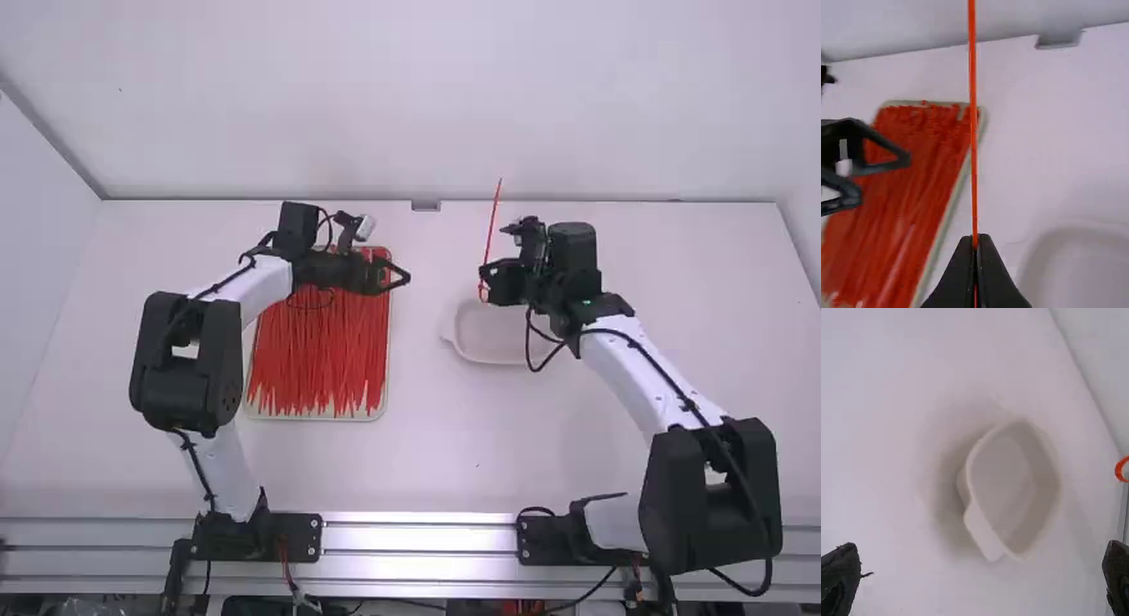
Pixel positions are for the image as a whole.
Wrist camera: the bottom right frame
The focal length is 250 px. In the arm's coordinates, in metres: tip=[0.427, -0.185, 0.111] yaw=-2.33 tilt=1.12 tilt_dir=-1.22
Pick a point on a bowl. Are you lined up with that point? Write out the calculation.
Bowl: at (1011, 494)
Where the gripper would land if lowered straight down: (856, 574)
Gap right in the picture ≈ 0.185 m
Gap up in the picture ≈ 0.110 m
Picture right, in the arm's axes = (cos(yaw), sin(yaw)) = (cos(-2.33), sin(-2.33)) = (-0.688, -0.725)
Picture up, in the arm's axes = (-sin(yaw), cos(yaw)) = (0.725, -0.688)
Move = gap right × picture right + gap up × picture up = 0.185 × (-0.688, -0.725) + 0.110 × (0.725, -0.688) = (-0.048, -0.210) m
Goal = tip + move = (0.427, -0.185) + (-0.048, -0.210) = (0.379, -0.395) m
Distance to move = √((-0.048)² + (-0.210)²) = 0.215 m
Lined up (within 0.02 m)? 0.215 ≥ 0.02, so no
